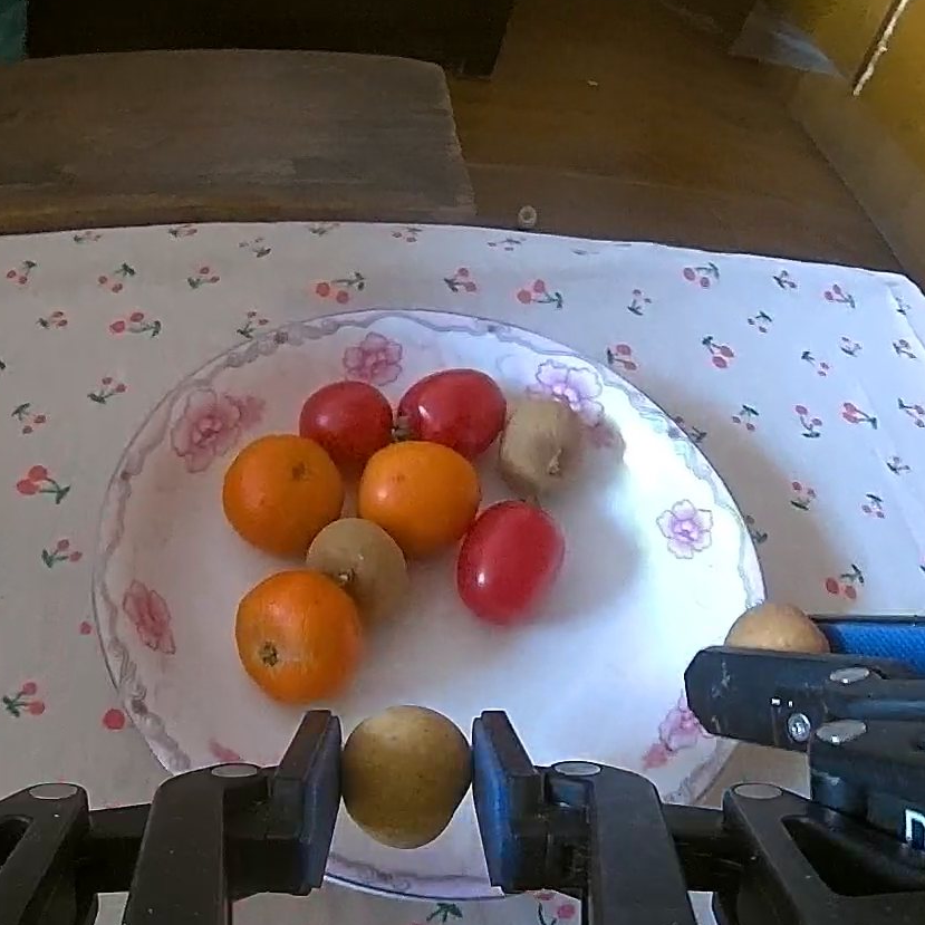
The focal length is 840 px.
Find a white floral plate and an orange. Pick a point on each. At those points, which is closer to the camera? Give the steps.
White floral plate: at (662, 565), depth ≈ 25.0 cm
Orange: at (283, 484), depth ≈ 22.3 cm
Compare the depths: 22.3 < 25.0
Answer: orange
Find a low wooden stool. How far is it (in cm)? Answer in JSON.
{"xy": [172, 136], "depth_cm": 35.1}
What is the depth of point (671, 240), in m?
0.789
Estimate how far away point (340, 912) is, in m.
0.195
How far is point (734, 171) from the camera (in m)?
0.894
